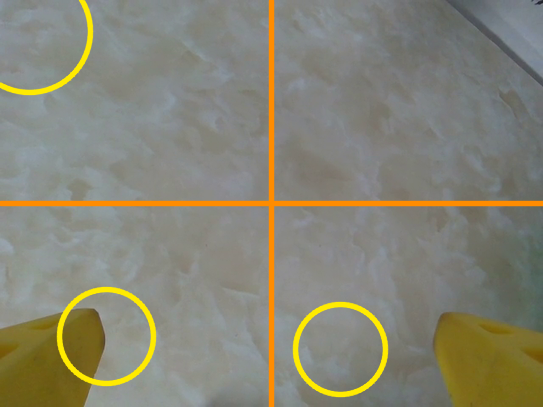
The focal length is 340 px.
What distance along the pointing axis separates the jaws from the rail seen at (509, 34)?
34.7 cm ahead.
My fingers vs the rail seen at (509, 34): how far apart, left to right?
I'd say 26.7 cm right.
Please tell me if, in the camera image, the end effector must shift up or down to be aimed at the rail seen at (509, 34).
The gripper should go up.
